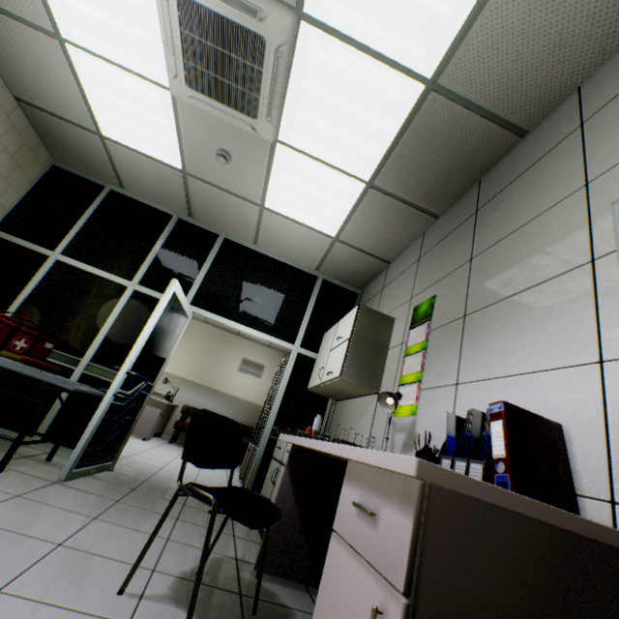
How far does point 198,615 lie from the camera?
1.44 meters

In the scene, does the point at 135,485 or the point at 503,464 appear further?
the point at 135,485

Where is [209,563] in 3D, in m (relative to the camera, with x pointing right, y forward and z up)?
(-0.64, 1.99, -1.64)

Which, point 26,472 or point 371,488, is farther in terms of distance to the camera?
point 26,472

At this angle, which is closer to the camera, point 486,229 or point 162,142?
point 486,229

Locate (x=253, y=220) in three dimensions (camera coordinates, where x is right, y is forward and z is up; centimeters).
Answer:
(-74, 414, 120)

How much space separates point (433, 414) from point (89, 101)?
438cm

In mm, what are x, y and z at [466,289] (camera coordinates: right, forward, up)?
(1136, 2236, 143)

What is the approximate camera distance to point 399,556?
2.52 feet

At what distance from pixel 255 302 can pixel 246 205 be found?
1316 millimetres

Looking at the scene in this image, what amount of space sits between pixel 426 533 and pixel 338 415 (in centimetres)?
307

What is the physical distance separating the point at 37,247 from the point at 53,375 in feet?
7.04

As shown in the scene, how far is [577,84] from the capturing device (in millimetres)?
1928

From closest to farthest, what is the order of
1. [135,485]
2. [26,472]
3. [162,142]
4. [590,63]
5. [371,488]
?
1. [371,488]
2. [590,63]
3. [26,472]
4. [135,485]
5. [162,142]

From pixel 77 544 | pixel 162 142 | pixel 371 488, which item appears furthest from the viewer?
pixel 162 142

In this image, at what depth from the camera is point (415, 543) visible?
29.8 inches

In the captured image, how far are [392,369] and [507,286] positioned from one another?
1.30 m

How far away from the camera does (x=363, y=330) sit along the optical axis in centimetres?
311

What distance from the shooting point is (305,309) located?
181 inches

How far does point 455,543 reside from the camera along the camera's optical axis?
0.77 m

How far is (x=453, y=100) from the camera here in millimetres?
2219

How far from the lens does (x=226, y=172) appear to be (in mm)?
3521

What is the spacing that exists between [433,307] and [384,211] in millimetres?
1291
